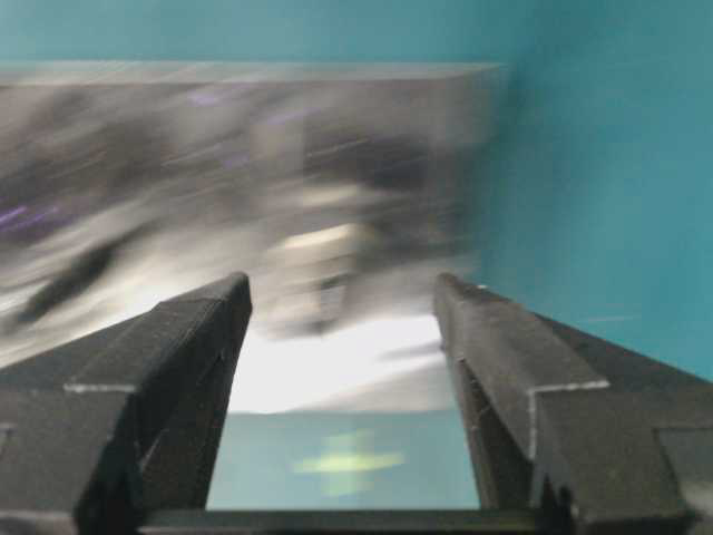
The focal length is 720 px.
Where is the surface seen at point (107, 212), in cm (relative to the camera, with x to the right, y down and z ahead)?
(-6.8, -1.8, 20.1)

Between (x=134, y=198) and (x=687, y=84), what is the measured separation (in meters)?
0.158

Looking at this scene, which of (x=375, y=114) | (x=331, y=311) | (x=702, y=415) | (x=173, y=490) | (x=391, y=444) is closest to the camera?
(x=702, y=415)

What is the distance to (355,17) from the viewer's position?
20.1 cm

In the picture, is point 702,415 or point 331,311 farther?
point 331,311

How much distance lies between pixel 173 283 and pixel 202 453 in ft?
0.287

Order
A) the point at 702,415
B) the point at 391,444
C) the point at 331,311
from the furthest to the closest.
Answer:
the point at 391,444 → the point at 331,311 → the point at 702,415

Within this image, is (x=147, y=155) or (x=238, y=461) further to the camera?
(x=238, y=461)

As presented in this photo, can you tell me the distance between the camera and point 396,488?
10.20 inches

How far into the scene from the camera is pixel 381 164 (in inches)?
7.58

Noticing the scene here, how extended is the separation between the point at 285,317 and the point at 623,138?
0.111m

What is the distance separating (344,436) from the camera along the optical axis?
0.826 feet

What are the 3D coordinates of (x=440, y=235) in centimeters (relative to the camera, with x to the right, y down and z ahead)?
(2.4, -1.2, 19.9)

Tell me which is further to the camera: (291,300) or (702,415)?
(291,300)

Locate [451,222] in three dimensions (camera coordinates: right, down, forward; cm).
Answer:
(2.8, -1.6, 20.6)

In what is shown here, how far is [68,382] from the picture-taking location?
0.092 meters

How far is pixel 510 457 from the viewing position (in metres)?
0.118

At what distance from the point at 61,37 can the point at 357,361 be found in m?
0.127

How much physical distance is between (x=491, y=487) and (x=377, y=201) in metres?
0.094

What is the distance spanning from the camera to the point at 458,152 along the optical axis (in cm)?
19.9

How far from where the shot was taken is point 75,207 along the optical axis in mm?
201

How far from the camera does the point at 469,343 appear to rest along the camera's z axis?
5.43 inches

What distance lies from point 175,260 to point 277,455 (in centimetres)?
8.8
